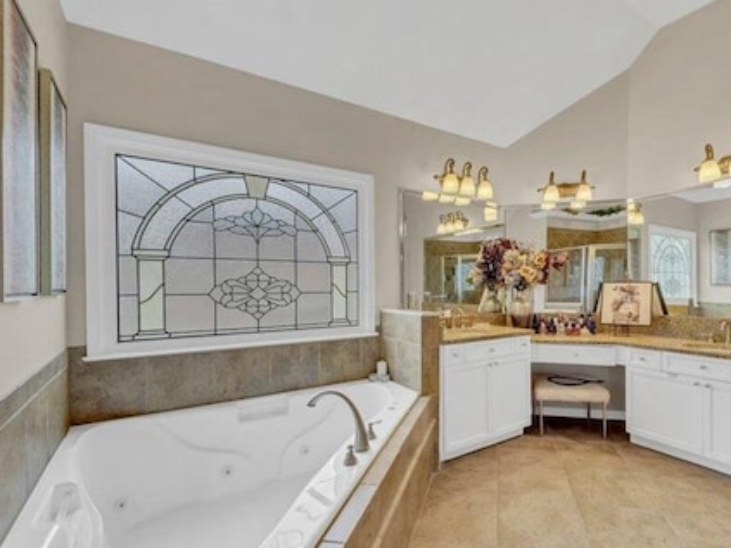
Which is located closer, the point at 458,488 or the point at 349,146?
the point at 458,488

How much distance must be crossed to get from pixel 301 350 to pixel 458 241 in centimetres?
166

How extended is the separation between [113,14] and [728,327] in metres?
4.23

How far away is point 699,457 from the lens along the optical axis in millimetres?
2587

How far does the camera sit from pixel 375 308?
322cm

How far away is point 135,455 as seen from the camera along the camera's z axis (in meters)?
2.29

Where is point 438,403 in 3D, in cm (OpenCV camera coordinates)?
(51, 87, 285)

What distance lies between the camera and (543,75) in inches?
131

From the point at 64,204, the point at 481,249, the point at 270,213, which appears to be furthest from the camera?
the point at 481,249

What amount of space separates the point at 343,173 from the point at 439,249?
3.52ft

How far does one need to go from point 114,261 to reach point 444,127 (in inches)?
97.9

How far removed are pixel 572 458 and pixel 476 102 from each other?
9.26ft

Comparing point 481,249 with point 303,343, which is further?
point 481,249

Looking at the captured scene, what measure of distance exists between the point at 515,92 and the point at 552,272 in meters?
1.56

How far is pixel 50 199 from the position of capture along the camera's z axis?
6.31 feet

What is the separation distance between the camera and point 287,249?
2955 mm

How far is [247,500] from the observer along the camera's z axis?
2330 millimetres

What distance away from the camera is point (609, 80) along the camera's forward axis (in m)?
3.49

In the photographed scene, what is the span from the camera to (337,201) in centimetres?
311

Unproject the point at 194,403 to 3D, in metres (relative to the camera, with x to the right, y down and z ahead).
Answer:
(-0.92, 0.73, 2.61)

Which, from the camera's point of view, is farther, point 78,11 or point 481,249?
point 481,249

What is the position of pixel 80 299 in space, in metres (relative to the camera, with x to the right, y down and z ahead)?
(-1.38, 0.13, 2.44)

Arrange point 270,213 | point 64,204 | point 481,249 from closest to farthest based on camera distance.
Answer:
1. point 64,204
2. point 270,213
3. point 481,249
